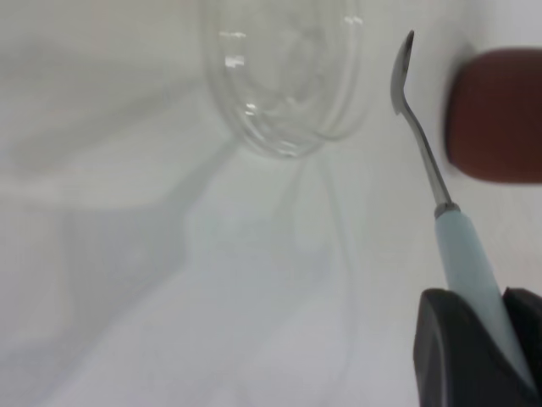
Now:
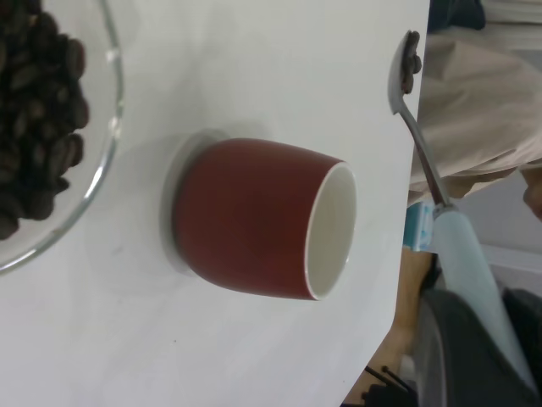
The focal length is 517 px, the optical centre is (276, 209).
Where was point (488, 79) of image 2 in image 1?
out of view
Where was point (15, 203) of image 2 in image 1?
moved
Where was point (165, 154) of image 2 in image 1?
[461, 36]
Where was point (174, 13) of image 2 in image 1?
out of view
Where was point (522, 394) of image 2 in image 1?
on the gripper
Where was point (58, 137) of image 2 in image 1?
moved
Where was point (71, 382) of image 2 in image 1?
[383, 181]
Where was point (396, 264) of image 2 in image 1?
out of view
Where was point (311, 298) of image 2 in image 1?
out of view
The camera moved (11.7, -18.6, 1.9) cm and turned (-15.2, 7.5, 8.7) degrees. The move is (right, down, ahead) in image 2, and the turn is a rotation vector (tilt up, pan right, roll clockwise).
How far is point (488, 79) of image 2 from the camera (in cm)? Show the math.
In image 1: out of view, so can't triangulate
Depth by eye ≈ 108.9 cm
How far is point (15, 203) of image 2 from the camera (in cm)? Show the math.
In image 1: it moved, so can't triangulate
Depth by eye ≈ 12.7 cm
